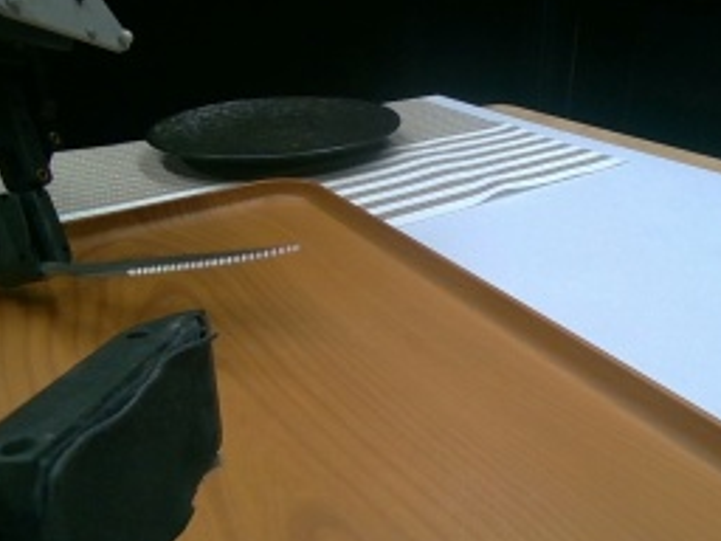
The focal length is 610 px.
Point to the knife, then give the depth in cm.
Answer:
[190,263], 29.6 cm

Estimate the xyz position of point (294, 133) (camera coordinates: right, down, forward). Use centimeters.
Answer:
(-5.7, -12.2, 56.6)

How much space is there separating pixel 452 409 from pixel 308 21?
715 mm

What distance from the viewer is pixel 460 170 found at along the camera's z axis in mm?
473

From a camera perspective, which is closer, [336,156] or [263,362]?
[263,362]

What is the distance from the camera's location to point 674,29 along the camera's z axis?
1.119 m

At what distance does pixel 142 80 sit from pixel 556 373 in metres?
0.636

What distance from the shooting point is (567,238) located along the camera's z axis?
0.355 m

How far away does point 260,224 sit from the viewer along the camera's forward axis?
0.386 meters

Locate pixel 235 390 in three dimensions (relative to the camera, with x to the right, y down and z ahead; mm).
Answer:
(-47, 46, 240)

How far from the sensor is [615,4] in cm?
116.8

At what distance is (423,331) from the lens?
26.9 cm

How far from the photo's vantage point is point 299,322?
281mm

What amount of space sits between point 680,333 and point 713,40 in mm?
1079

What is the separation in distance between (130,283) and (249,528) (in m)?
0.182

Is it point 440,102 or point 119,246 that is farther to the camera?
point 440,102

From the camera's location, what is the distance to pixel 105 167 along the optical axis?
521mm

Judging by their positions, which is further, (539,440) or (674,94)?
(674,94)
